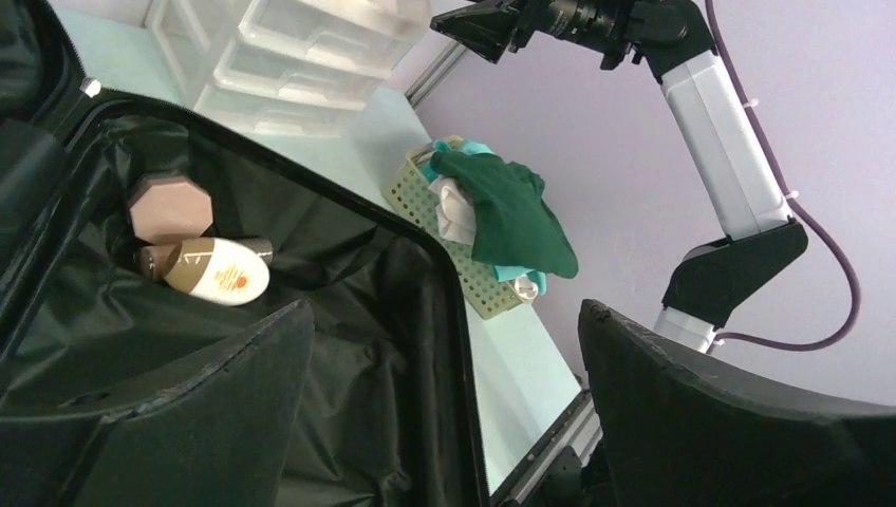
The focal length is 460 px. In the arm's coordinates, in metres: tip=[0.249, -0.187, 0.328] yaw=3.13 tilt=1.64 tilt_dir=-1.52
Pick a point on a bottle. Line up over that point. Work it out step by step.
Bottle: at (217, 271)
Spot straight below the gripper: (172, 505)
Offset right in the image ≈ -0.039 m, after correcting for the viewing angle (in raw pixels, the point is right of the landing spot)
Offset up in the image ≈ 0.182 m
Image right, in the arm's axes = (cos(yaw), sin(yaw)) = (cos(3.13), sin(3.13)) = (-1.000, 0.012)
Image up, in the arm's axes = (-sin(yaw), cos(yaw)) = (-0.012, -1.000)
Move = offset right × image right + offset up × image up = -0.039 × (-1.000, 0.012) + 0.182 × (-0.012, -1.000) = (0.037, -0.182) m
New position = tip + move = (0.249, -0.187) + (0.037, -0.182) = (0.286, -0.369) m
Distance to move = √(0.037² + (-0.182)²) = 0.186 m
Lined up already (within 0.02 m)? 0.186 ≥ 0.02, so no
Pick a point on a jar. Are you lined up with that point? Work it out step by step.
Jar: at (169, 208)
Spot straight below the gripper: (172, 505)
Offset right in the image ≈ -0.098 m
Offset up in the image ≈ 0.217 m
Image right, in the arm's axes = (cos(yaw), sin(yaw)) = (cos(3.13), sin(3.13)) = (-1.000, 0.012)
Image up, in the arm's axes = (-sin(yaw), cos(yaw)) = (-0.012, -1.000)
Move = offset right × image right + offset up × image up = -0.098 × (-1.000, 0.012) + 0.217 × (-0.012, -1.000) = (0.095, -0.218) m
New position = tip + move = (0.249, -0.187) + (0.095, -0.218) = (0.344, -0.405) m
Distance to move = √(0.095² + (-0.218)²) = 0.238 m
Lined up (within 0.02 m)? 0.238 ≥ 0.02, so no
